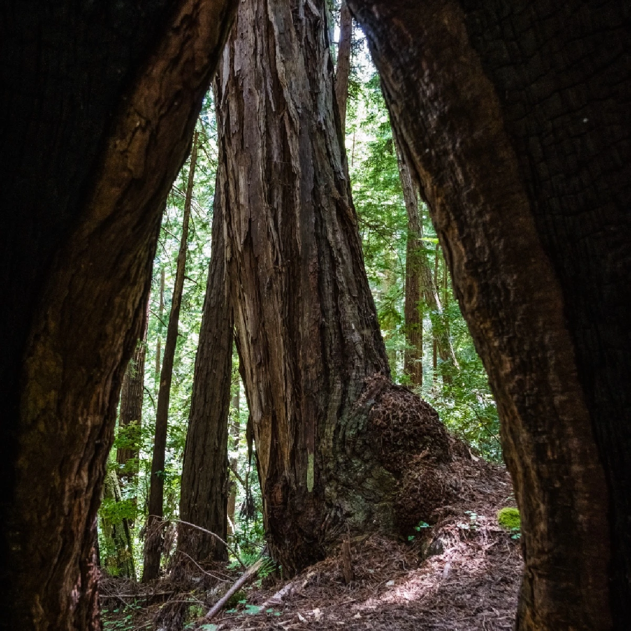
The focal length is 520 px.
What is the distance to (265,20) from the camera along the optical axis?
5047 millimetres

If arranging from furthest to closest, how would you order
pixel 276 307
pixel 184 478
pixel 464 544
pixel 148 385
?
1. pixel 148 385
2. pixel 184 478
3. pixel 276 307
4. pixel 464 544

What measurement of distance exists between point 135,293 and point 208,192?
11278 millimetres

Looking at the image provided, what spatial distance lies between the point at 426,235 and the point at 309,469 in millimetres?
10899

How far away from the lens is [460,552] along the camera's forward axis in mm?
3400

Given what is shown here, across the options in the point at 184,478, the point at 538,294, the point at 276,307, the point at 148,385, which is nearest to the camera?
the point at 538,294

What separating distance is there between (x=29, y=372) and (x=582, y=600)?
158 cm

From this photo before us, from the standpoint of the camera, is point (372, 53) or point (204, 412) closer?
point (372, 53)

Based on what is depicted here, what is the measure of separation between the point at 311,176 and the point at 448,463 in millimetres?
2783

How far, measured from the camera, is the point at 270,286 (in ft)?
15.0

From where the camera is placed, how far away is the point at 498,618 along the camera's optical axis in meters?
2.51

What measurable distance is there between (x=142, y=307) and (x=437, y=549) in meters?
2.79

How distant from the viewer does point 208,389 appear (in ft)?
23.7

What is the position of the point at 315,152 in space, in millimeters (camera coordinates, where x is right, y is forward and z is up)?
(2, 4914, 1533)

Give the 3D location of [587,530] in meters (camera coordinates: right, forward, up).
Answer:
(0.67, 1.29, -0.53)

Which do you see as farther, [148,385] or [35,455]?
[148,385]

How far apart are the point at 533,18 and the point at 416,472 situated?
3.33 meters

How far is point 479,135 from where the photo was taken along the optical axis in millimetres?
1291

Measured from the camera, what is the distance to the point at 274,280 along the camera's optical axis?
15.0ft

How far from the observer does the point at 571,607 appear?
1.33m

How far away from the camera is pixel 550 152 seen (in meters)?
1.25

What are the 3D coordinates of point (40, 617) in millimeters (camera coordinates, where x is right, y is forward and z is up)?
(-808, 1534, -889)

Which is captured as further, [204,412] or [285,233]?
[204,412]
